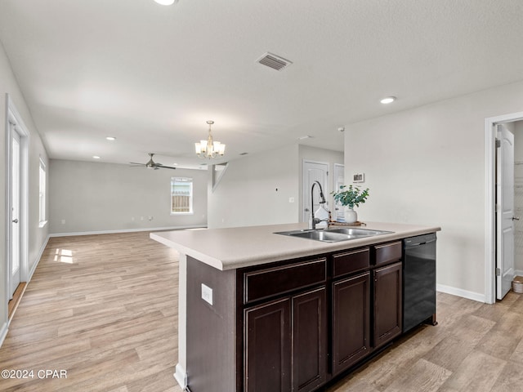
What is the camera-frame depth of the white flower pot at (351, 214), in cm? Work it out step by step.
Edge pixels: (350, 207), (350, 223)
Real span across the line of sight ≈ 15.4 cm
Span in the image = 223 − 207 = 16 px
Focal length ≈ 270 px
Depth = focal length × real span / span in the image = 270 × 15.4 / 16 = 259.9 cm
